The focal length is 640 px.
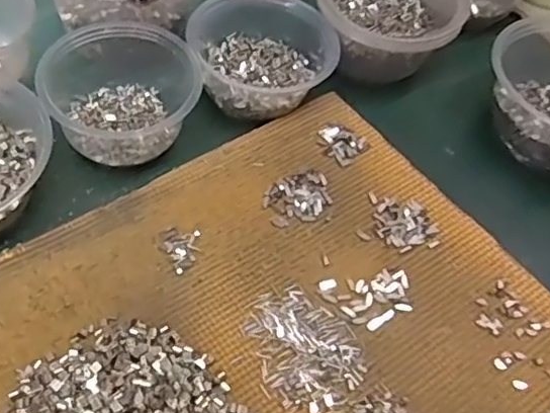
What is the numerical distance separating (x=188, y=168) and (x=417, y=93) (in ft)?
0.798

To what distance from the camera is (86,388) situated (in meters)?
0.344

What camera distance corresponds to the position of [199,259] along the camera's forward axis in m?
0.419

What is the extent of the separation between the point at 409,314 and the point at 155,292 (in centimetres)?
16.1

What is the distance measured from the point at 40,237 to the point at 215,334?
0.135 m

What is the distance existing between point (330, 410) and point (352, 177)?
0.174 meters

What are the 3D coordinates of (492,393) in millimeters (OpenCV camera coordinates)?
(123, 108, 398)

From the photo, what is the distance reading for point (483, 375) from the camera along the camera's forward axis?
0.404m

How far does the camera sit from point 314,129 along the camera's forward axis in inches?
19.80

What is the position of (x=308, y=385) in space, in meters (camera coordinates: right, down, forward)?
(0.017, 0.103, 0.379)

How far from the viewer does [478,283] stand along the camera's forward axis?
0.441 meters

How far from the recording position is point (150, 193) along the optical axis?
442mm

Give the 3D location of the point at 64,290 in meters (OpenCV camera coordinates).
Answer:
(-0.136, 0.054, 0.393)

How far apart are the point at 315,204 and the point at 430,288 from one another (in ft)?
0.300

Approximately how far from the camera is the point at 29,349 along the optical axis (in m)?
0.364

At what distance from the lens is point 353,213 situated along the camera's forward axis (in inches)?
18.07

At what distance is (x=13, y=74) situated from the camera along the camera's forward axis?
0.494 metres
